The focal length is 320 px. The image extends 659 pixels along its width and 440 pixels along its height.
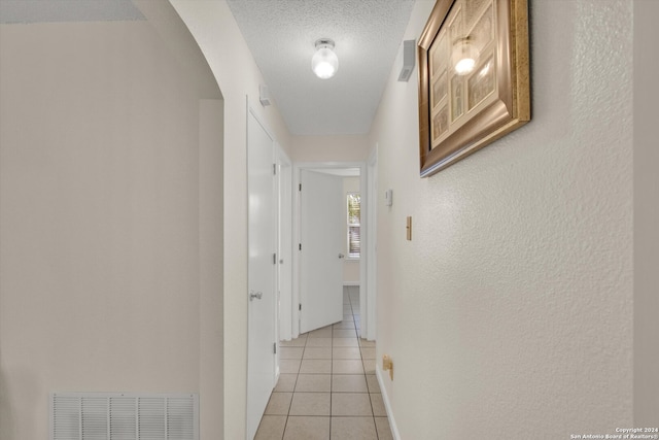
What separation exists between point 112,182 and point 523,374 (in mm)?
1856

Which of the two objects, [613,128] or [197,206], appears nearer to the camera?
[613,128]

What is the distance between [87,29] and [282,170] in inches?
87.2

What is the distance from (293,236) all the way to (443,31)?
2920 millimetres

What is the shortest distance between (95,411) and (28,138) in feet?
4.69

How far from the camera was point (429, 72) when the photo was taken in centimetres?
121

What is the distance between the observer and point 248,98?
194cm

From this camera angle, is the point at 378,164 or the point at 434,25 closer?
the point at 434,25

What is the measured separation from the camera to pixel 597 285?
47 cm

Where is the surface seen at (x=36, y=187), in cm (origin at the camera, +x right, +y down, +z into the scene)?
(-148, -17, 164)

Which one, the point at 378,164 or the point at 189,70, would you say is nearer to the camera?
the point at 189,70

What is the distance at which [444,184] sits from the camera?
1.14 m

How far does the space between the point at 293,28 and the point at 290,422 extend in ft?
8.13

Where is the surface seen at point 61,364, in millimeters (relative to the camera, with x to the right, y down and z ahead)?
(-1374, 738, 1663)

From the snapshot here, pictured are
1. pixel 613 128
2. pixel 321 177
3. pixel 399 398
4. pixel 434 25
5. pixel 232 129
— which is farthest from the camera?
pixel 321 177

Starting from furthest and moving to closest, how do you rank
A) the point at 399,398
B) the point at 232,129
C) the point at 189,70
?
the point at 399,398 > the point at 232,129 > the point at 189,70

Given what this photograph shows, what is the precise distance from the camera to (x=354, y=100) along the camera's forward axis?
279cm

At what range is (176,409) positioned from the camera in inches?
65.0

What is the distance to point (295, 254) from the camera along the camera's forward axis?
375 centimetres

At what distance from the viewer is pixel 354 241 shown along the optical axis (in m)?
7.00

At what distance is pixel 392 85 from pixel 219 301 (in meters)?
1.72

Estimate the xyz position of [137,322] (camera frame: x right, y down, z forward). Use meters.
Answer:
(-0.98, 0.52, 1.66)

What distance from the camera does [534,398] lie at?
2.04ft
